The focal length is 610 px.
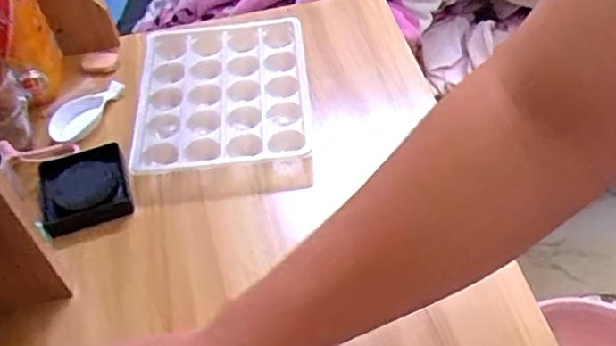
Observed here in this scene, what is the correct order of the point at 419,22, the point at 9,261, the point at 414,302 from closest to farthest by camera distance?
1. the point at 414,302
2. the point at 9,261
3. the point at 419,22

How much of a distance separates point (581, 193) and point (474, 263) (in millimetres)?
72

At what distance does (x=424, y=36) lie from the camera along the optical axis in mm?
1097

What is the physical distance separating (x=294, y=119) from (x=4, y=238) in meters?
0.27

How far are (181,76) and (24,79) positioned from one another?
15.1 cm

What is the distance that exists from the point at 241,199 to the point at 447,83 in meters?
0.64

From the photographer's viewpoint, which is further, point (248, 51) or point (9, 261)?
point (248, 51)

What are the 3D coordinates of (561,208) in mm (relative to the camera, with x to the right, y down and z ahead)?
(144, 20, 345)

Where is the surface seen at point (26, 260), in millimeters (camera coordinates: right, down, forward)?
(-221, 69, 477)

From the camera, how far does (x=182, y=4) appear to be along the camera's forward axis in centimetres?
98.2

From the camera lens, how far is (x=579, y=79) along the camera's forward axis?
0.32m

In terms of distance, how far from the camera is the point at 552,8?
0.32 meters

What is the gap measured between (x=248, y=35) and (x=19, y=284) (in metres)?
0.35

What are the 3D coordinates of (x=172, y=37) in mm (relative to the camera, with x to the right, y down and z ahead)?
(-149, -150, 671)

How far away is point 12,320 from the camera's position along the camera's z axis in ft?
1.60

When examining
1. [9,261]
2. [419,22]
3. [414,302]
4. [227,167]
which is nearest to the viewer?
[414,302]

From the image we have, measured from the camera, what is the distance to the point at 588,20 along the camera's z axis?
1.012ft

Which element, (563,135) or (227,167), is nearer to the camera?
(563,135)

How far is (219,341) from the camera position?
0.38m

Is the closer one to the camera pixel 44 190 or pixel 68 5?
pixel 44 190

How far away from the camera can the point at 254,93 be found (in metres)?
0.62

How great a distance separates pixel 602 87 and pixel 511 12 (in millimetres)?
896

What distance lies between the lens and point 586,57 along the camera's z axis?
314 millimetres
